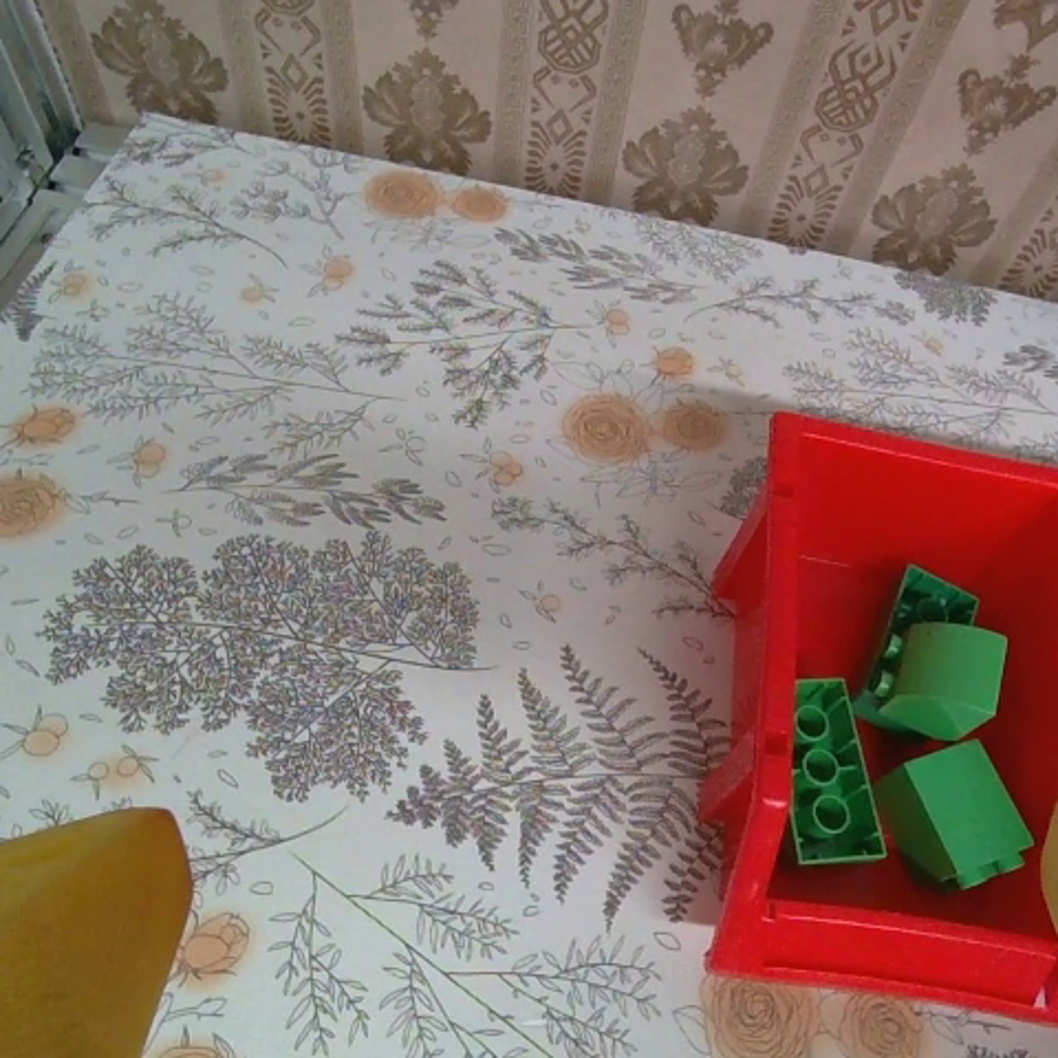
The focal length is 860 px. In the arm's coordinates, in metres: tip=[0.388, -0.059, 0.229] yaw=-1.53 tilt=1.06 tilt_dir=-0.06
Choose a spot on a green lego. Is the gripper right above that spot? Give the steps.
Green lego: pixel (951, 814)
Spot straight below the gripper: (498, 1018)
Gap right in the image ≈ 0.145 m
Gap up in the image ≈ 0.057 m
Image right, in the arm's axes = (cos(yaw), sin(yaw)) = (cos(-1.53), sin(-1.53)) = (0.041, -0.999)
Image up, in the arm's axes = (-sin(yaw), cos(yaw)) = (0.999, 0.041)
Move = gap right × image right + gap up × image up = 0.145 × (0.041, -0.999) + 0.057 × (0.999, 0.041) = (0.063, -0.143) m
Target = tip + move = (0.388, -0.059) + (0.063, -0.143) = (0.451, -0.202) m
Distance to move = √(0.063² + (-0.143)²) = 0.156 m
Lined up (within 0.02 m)? 0.156 ≥ 0.02, so no
